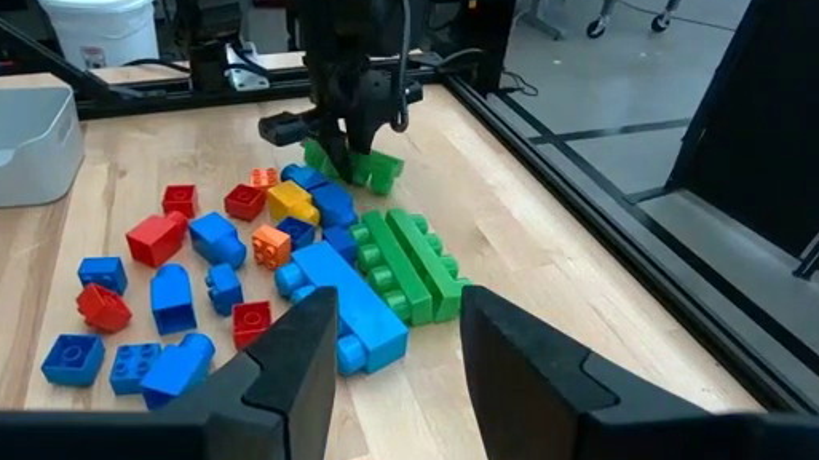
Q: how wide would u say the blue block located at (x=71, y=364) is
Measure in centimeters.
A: About 4.0 cm, judging by the image.
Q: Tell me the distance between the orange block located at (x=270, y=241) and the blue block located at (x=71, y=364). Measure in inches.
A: Around 7.4 in, point to point.
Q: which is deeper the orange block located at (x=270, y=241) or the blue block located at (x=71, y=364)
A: I think the orange block.
